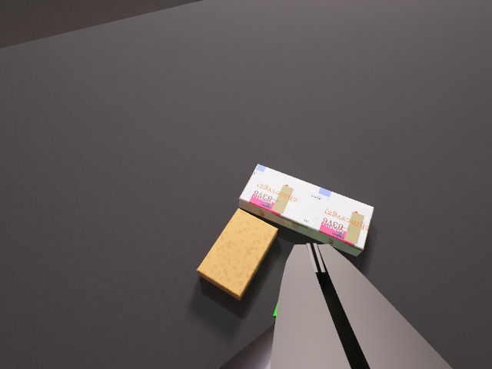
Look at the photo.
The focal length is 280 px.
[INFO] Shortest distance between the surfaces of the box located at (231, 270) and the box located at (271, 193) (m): 0.007 m
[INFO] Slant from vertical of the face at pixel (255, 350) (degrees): 32°
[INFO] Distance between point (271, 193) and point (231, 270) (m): 0.072 m
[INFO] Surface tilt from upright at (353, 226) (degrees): 90°
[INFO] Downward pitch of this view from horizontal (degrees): 58°
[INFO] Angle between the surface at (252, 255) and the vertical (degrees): 90°
